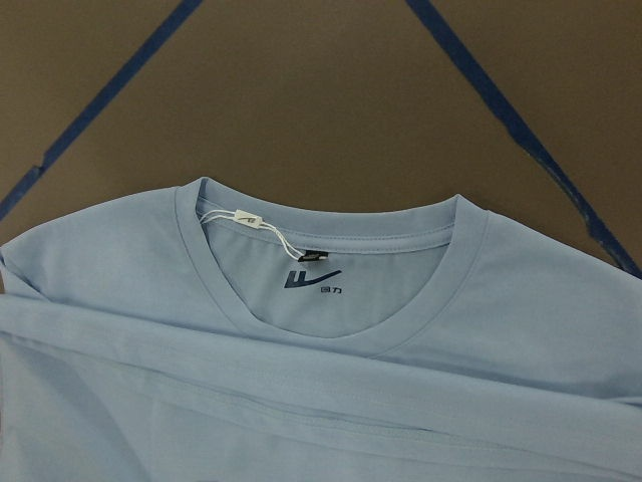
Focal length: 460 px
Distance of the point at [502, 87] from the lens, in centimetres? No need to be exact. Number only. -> 25
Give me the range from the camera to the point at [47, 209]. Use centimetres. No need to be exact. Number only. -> 34
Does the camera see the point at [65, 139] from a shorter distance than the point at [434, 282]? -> no
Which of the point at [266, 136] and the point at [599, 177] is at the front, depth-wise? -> point at [599, 177]
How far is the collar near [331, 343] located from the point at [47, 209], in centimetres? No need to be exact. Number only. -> 23
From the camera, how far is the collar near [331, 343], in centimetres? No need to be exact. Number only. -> 30
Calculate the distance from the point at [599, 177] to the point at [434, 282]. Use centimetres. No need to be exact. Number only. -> 10
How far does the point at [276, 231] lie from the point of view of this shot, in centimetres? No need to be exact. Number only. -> 30
